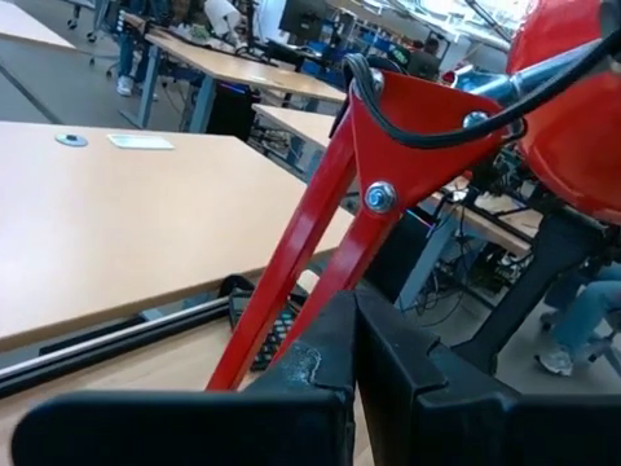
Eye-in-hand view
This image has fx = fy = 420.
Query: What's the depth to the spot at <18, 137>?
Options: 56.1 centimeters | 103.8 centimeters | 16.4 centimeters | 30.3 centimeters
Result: 103.8 centimeters
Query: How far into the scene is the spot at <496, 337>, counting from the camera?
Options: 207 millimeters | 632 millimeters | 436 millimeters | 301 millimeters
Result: 632 millimeters
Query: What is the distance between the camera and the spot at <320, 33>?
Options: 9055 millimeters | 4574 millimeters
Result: 4574 millimeters
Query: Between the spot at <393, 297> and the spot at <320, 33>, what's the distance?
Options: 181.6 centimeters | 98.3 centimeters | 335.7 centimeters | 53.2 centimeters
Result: 335.7 centimeters
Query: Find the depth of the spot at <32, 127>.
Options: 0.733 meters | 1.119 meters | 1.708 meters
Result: 1.119 meters
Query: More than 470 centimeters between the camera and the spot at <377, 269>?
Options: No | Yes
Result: No
